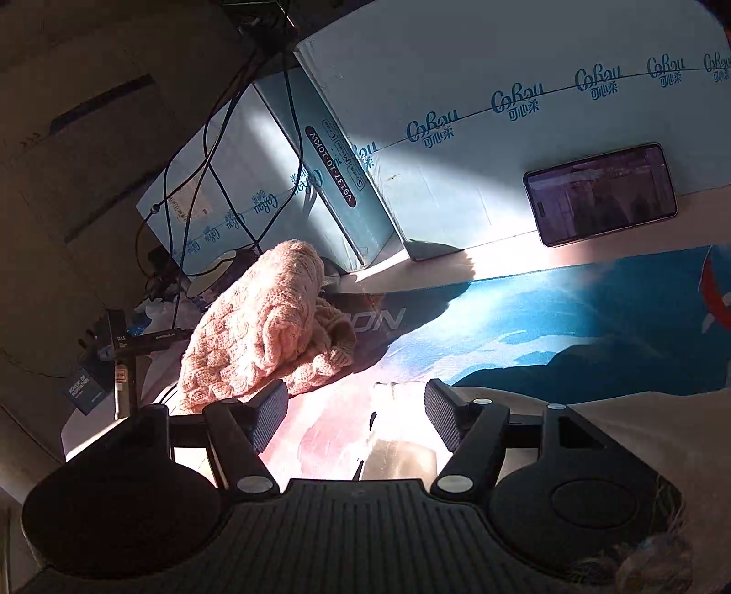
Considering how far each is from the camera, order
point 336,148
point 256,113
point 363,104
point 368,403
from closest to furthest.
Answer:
1. point 368,403
2. point 363,104
3. point 256,113
4. point 336,148

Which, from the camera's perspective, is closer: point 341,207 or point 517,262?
point 517,262

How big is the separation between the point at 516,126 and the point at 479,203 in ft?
0.294

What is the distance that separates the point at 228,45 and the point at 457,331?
3.390 meters

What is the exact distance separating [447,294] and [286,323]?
150 millimetres

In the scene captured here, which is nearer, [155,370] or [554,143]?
[554,143]

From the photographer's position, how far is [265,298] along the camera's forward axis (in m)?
0.278

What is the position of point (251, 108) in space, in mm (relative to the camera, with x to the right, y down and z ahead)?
(-115, -221, 329)

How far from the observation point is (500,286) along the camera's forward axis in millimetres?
282

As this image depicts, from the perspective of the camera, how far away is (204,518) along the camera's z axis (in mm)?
46

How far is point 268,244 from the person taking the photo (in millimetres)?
477

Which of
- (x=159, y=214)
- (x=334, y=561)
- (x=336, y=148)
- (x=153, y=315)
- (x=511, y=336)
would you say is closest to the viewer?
(x=334, y=561)

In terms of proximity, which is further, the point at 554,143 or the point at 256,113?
the point at 256,113

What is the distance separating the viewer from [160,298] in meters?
0.727

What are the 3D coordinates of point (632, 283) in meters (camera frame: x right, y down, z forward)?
(0.217, -0.016, 0.198)

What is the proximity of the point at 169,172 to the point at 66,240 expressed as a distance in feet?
5.219

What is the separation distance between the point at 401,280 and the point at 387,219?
0.442 ft

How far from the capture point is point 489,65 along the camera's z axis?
0.225m

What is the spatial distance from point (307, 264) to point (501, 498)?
280mm

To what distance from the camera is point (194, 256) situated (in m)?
0.614

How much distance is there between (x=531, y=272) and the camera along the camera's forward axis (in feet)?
0.898

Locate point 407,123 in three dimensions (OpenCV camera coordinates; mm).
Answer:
(51, -169, 286)

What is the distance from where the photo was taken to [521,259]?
294mm
